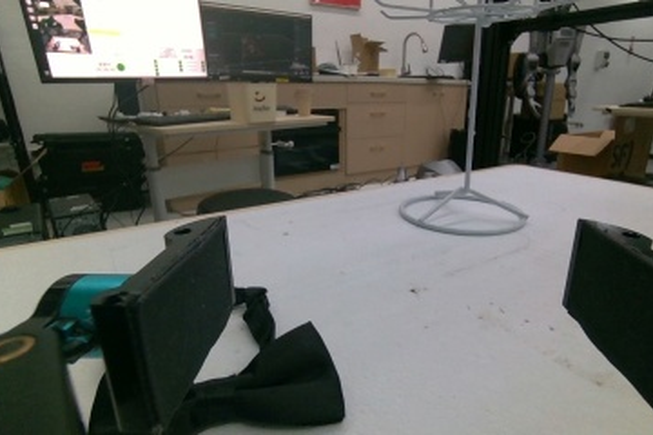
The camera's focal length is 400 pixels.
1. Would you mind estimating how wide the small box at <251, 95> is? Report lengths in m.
0.18 m
